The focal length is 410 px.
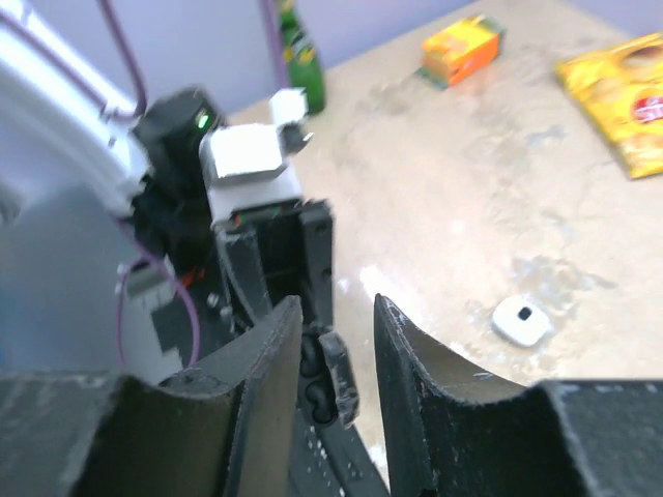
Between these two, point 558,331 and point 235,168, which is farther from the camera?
point 558,331

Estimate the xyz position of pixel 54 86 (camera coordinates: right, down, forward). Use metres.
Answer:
(-0.212, -0.125, 0.300)

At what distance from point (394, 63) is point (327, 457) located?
2.097 ft

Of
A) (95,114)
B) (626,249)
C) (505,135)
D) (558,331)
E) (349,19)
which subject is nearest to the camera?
(95,114)

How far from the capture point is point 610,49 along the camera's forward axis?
0.634m

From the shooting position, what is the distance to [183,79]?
0.666 m

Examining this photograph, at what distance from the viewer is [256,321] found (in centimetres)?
25.7

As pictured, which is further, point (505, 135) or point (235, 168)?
point (505, 135)

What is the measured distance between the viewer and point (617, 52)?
626 millimetres

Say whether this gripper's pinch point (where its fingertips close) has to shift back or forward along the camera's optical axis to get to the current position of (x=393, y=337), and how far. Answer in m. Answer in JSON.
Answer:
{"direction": "back", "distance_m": 0.049}

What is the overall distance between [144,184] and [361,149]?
1.176 feet

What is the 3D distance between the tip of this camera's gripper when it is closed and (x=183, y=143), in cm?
19.2

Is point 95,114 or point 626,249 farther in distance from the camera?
point 626,249

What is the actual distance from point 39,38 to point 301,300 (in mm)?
269

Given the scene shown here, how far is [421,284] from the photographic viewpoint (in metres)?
0.502

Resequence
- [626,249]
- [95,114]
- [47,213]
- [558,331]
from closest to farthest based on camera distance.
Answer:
1. [95,114]
2. [558,331]
3. [626,249]
4. [47,213]

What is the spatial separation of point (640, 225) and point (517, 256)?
0.158 meters

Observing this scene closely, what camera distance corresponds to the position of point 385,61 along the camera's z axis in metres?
0.731

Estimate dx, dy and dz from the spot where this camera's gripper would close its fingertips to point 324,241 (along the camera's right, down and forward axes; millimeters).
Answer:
(-8, -26, 119)

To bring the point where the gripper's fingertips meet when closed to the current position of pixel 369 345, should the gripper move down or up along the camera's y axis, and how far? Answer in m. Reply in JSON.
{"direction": "down", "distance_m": 0.087}

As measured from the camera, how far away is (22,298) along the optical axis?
571 mm

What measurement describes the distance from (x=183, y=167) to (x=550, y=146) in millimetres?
512

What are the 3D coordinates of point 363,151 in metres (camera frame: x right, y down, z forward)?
(0.036, -0.158, 0.627)

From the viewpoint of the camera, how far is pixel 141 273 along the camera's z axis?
560 mm

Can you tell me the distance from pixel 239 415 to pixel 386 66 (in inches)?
29.98

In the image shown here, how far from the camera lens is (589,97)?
23.48 inches

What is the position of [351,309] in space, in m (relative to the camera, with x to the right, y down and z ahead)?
(0.015, 0.066, 0.498)
